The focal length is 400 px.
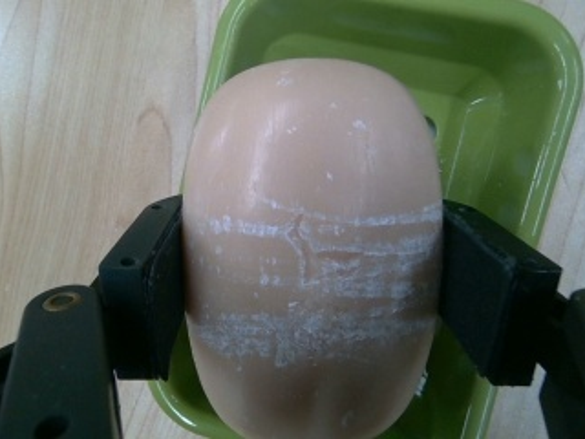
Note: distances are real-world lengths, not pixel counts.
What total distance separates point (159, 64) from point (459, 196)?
110mm

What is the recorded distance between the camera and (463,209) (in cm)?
9.1

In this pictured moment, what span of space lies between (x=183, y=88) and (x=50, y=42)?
2.17 inches

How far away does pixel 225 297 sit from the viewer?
0.07 meters

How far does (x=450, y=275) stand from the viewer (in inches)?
3.26

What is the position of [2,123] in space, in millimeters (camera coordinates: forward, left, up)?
(144, 111, 37)

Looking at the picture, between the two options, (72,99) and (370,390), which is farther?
(72,99)

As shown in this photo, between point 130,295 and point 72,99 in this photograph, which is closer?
point 130,295

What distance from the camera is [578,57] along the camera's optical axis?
98 mm

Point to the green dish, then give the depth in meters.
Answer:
(553, 92), 0.099 meters

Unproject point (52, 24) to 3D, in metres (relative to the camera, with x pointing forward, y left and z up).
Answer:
(0.141, 0.089, 0.072)

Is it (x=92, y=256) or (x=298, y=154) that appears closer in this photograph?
(x=298, y=154)

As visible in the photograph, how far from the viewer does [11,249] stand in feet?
0.48

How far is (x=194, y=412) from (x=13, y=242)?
100 millimetres

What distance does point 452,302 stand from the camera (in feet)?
0.27

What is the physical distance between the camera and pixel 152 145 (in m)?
0.14

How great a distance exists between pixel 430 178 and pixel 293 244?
30 mm

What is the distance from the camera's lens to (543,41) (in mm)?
98
